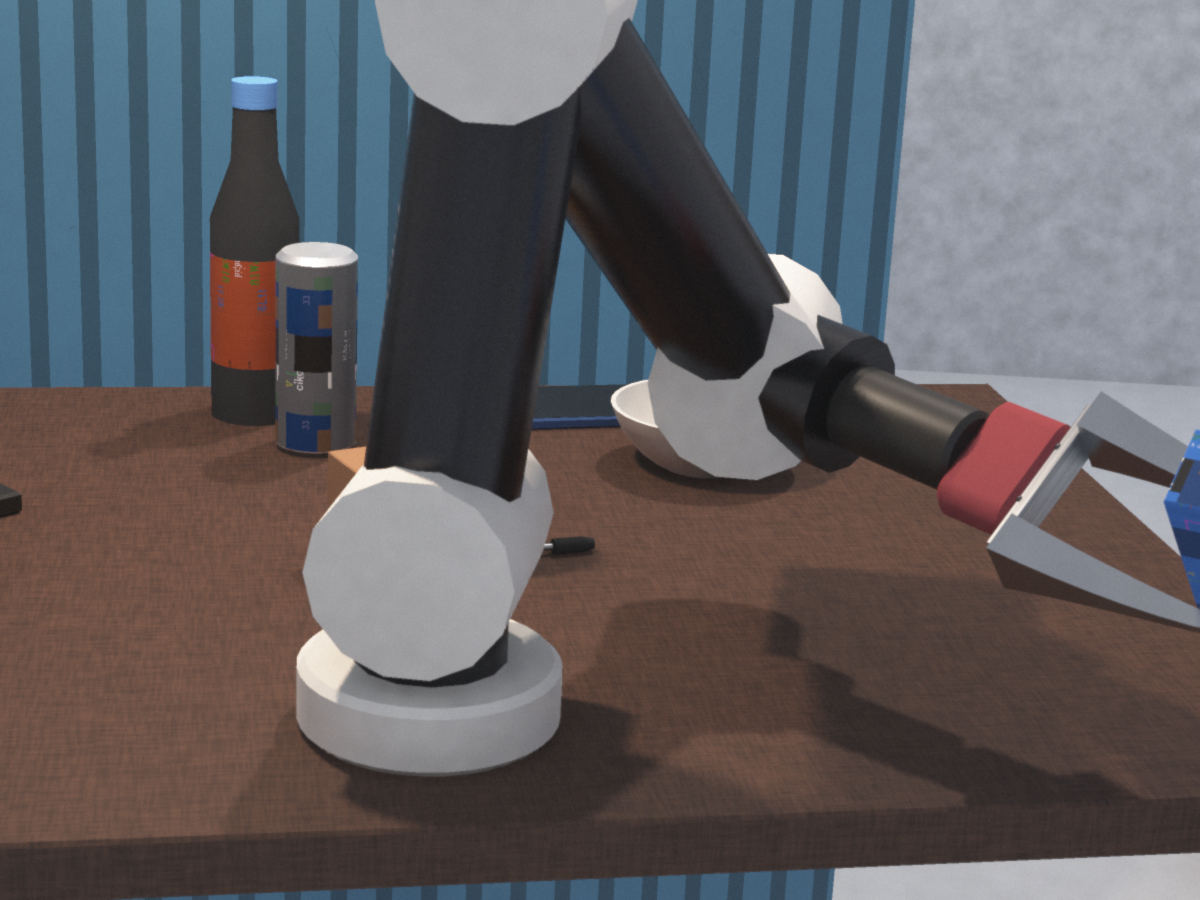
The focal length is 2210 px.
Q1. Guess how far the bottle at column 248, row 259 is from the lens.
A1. 1.47 meters

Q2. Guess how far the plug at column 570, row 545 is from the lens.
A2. 1.31 meters

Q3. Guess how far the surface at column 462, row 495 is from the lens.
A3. 1.00 meters

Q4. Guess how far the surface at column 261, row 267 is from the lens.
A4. 1.48 meters

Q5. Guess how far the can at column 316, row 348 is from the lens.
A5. 1.43 meters

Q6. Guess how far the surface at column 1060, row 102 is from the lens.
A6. 4.84 meters

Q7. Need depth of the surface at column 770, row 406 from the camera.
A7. 1.15 meters

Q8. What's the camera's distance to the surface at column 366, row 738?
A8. 1.03 meters

